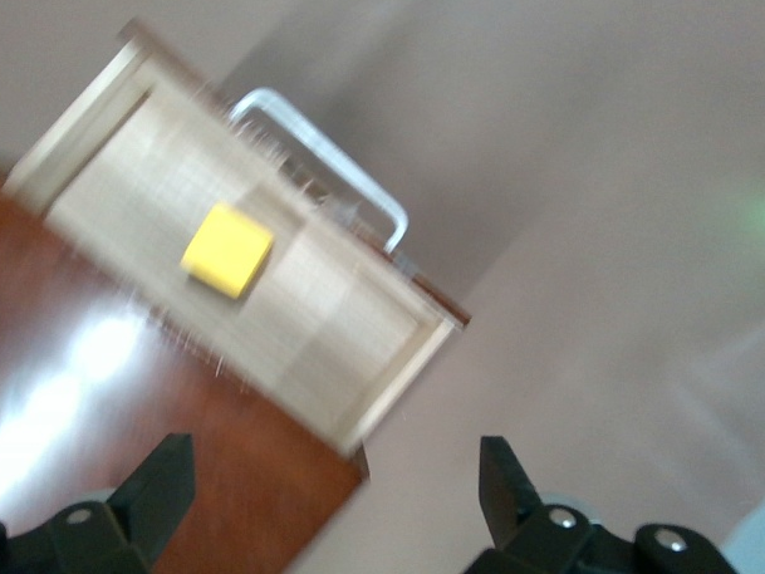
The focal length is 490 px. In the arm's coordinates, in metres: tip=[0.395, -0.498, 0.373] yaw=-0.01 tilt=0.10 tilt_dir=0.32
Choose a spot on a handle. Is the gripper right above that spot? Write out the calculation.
Handle: at (339, 162)
Spot straight below the gripper: (325, 331)
Gap right in the image ≈ 0.020 m
Gap up in the image ≈ 0.169 m
Image right, in the arm's axes = (cos(yaw), sin(yaw)) = (cos(-0.01), sin(-0.01)) = (1.000, -0.010)
Image up, in the arm's axes = (-sin(yaw), cos(yaw)) = (0.010, 1.000)
Move = gap right × image right + gap up × image up = 0.020 × (1.000, -0.010) + 0.169 × (0.010, 1.000) = (0.022, 0.169) m
Goal = tip + move = (0.395, -0.498) + (0.022, 0.169) = (0.417, -0.329) m
Distance to move = √(0.022² + 0.169²) = 0.170 m
Lined up (within 0.02 m)? 0.170 ≥ 0.02, so no
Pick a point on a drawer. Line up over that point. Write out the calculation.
Drawer: at (339, 335)
Spot straight below the gripper: (325, 331)
Gap right in the image ≈ 0.012 m
Gap up in the image ≈ -0.004 m
Image right, in the arm's axes = (cos(yaw), sin(yaw)) = (cos(-0.01), sin(-0.01)) = (1.000, -0.010)
Image up, in the arm's axes = (-sin(yaw), cos(yaw)) = (0.010, 1.000)
Move = gap right × image right + gap up × image up = 0.012 × (1.000, -0.010) + (-0.004) × (0.010, 1.000) = (0.012, -0.004) m
Goal = tip + move = (0.395, -0.498) + (0.012, -0.004) = (0.407, -0.502) m
Distance to move = √(0.012² + (-0.004)²) = 0.013 m
Lined up before moving (within 0.02 m)? 0.013 < 0.02, so yes
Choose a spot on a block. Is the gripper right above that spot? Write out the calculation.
Block: at (227, 251)
Spot straight below the gripper: (325, 331)
Gap right in the image ≈ -0.074 m
Gap up in the image ≈ 0.073 m
Image right, in the arm's axes = (cos(yaw), sin(yaw)) = (cos(-0.01), sin(-0.01)) = (1.000, -0.010)
Image up, in the arm's axes = (-sin(yaw), cos(yaw)) = (0.010, 1.000)
Move = gap right × image right + gap up × image up = -0.074 × (1.000, -0.010) + 0.073 × (0.010, 1.000) = (-0.073, 0.074) m
Goal = tip + move = (0.395, -0.498) + (-0.073, 0.074) = (0.322, -0.424) m
Distance to move = √((-0.073)² + 0.074²) = 0.104 m
Lined up (within 0.02 m)? 0.104 ≥ 0.02, so no
